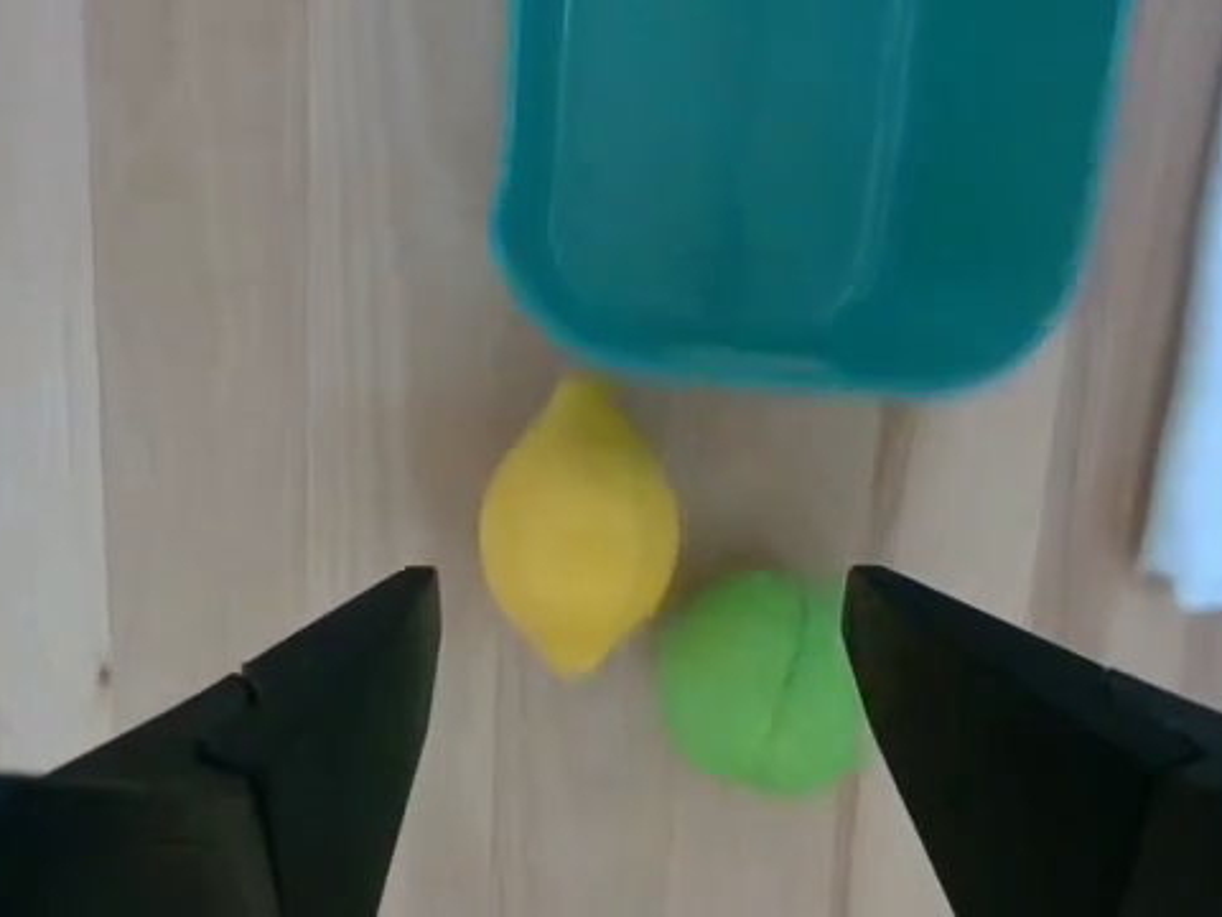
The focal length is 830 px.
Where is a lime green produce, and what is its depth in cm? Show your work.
Pixel: (757, 686)
Opposite edges: (736, 577), (778, 792)
Span in the image = √((778 - 736)² + (792 - 577)²) = 219 px
Real span ≈ 4.7 cm
Depth = focal length · real span / span in the image = 830 · 4.7 / 219 = 17.8 cm
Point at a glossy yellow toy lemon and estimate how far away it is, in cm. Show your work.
Pixel: (581, 520)
Opposite edges: (509, 453), (657, 608)
Span in the image = √((657 - 509)² + (608 - 453)²) = 214 px
Real span ≈ 4.5 cm
Depth = focal length · real span / span in the image = 830 · 4.5 / 214 = 17.5 cm
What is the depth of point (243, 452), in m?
0.192
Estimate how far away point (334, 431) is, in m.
0.193
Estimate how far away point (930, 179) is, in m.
0.178
